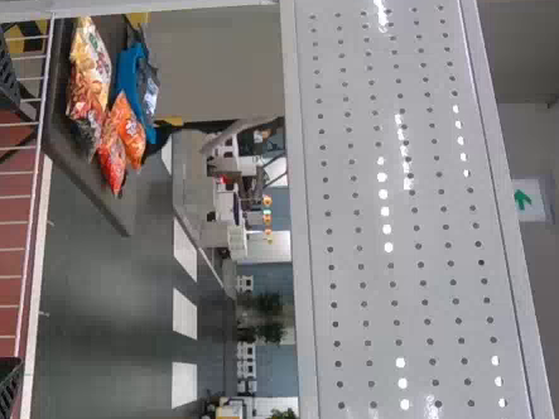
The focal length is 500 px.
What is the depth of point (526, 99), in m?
2.355
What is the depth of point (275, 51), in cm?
214.3
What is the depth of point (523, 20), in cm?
186.0
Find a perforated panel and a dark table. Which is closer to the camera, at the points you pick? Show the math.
Perforated panel: pixel (401, 247), depth ≈ 42.5 cm
Dark table: pixel (80, 172), depth ≈ 133.1 cm
Depths: 42.5 < 133.1
Closer to the camera: perforated panel
